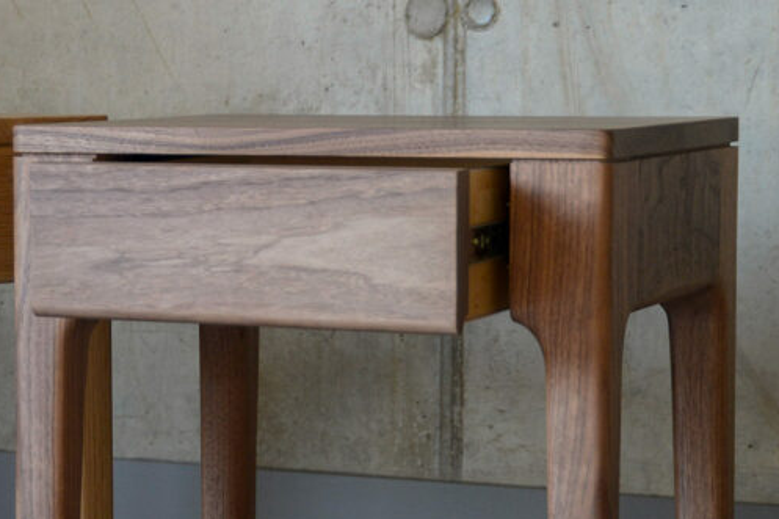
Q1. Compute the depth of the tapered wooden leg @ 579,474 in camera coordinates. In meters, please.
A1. 1.949 meters, roughly.

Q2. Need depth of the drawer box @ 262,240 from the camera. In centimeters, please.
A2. Somewhere near 195.1 centimeters.

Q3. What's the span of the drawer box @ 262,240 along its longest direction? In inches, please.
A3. My estimate is 12.9 inches.

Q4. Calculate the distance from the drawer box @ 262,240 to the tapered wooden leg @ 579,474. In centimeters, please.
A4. That's roughly 26.5 centimeters.

